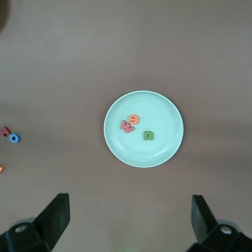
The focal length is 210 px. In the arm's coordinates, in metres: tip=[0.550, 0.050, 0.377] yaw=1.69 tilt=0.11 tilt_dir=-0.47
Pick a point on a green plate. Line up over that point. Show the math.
Green plate: pixel (166, 146)
Going straight down, the gripper lands at: (149, 116)
Offset right in the image ≈ 0.044 m
Offset up in the image ≈ -0.082 m
Image right, in the arm's axes = (cos(yaw), sin(yaw)) = (cos(1.69), sin(1.69)) = (-0.119, 0.993)
Image up, in the arm's axes = (-sin(yaw), cos(yaw)) = (-0.993, -0.119)
Move = offset right × image right + offset up × image up = 0.044 × (-0.119, 0.993) + (-0.082) × (-0.993, -0.119) = (0.076, 0.053) m
New position = tip + move = (0.550, 0.050) + (0.076, 0.053) = (0.626, 0.103) m
Length of the move = √(0.076² + 0.053²) = 0.093 m
Lined up before the move (within 0.02 m)? 0.093 ≥ 0.02, so no
